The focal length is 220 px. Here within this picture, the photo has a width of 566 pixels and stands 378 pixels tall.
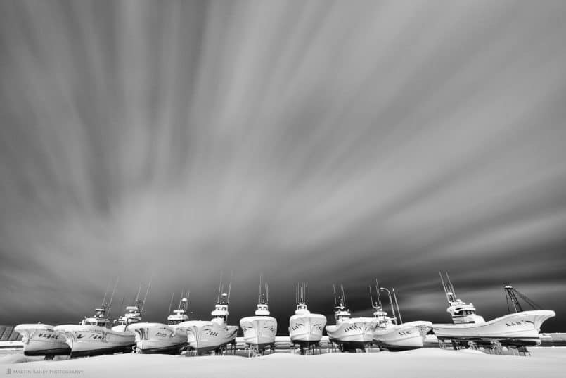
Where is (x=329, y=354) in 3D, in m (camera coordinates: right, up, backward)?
(5.28, -18.81, -25.50)

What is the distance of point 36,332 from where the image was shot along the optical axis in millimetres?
39656

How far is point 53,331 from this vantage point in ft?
138

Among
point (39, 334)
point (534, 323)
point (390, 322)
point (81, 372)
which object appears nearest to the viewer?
point (81, 372)

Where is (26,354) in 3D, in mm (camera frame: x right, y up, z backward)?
(-45262, -29141, -39500)

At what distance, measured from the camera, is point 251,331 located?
39562 mm

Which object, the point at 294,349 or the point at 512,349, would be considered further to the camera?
the point at 294,349

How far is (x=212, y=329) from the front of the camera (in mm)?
39312

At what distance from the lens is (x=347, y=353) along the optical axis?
2606cm

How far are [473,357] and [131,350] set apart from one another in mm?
70837

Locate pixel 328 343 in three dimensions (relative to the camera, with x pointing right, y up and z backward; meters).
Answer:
(14.41, -48.78, -70.62)

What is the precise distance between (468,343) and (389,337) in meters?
16.8

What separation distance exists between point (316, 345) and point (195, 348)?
2297 centimetres

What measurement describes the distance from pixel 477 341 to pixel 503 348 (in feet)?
45.7

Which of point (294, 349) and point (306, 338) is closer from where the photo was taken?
point (306, 338)

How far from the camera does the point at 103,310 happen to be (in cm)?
5112

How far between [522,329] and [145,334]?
60866 millimetres

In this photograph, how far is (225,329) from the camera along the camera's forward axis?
145ft

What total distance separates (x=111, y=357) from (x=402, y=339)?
47312 mm

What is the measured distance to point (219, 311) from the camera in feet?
182

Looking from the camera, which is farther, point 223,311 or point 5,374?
point 223,311

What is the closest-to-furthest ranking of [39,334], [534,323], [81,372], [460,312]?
[81,372] < [534,323] < [39,334] < [460,312]

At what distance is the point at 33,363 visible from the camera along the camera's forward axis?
80.2 feet
